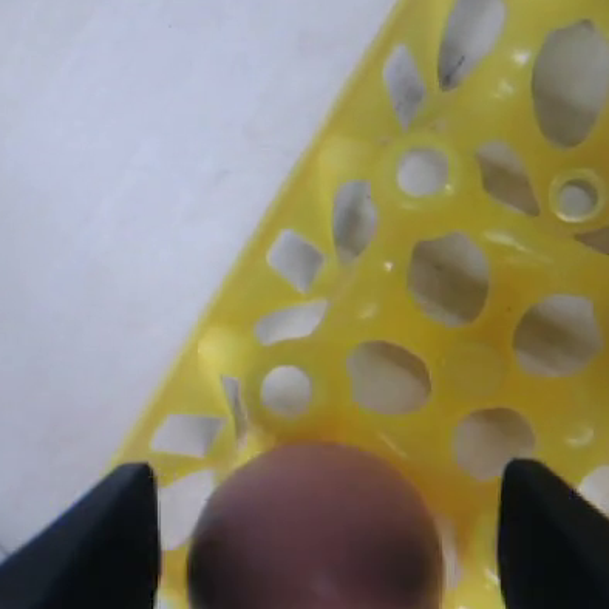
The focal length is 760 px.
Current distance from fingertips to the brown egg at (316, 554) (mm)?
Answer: 9 mm.
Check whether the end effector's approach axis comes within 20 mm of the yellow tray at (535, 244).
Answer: No.
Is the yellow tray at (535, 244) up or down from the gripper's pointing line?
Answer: Up.
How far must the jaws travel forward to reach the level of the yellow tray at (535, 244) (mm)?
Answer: 35 mm.
